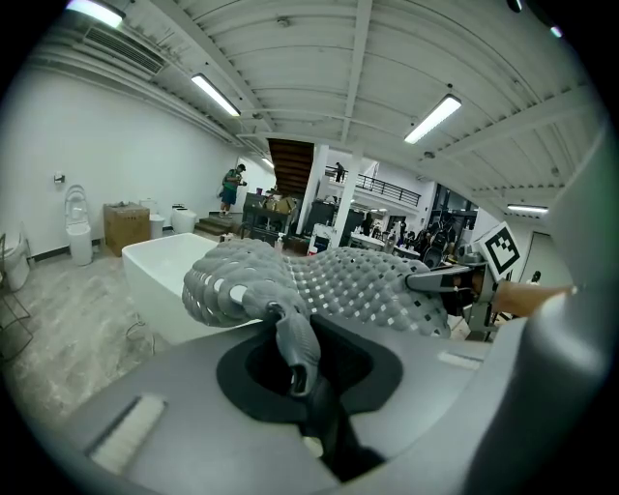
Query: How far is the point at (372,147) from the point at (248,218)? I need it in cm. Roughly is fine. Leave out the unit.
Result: 347
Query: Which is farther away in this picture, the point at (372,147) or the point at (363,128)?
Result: point at (372,147)
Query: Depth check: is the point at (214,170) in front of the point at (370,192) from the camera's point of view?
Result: yes
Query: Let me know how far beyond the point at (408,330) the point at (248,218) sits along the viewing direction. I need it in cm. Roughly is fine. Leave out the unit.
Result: 328
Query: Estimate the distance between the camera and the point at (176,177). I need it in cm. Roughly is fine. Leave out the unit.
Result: 247
